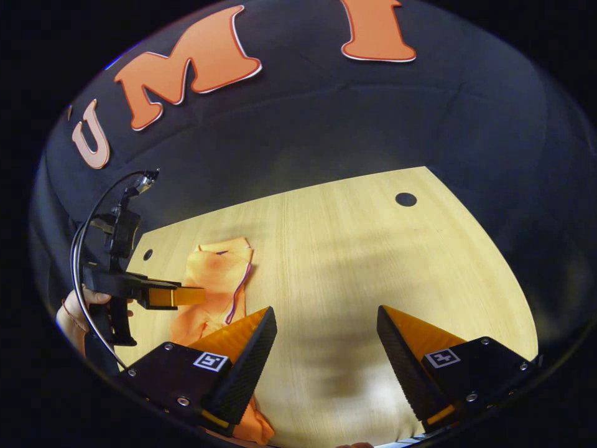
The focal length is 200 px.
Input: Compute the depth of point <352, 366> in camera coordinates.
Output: 213 millimeters
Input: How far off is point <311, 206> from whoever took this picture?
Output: 497 millimeters
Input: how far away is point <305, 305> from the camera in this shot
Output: 314 millimeters
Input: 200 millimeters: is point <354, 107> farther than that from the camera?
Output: Yes
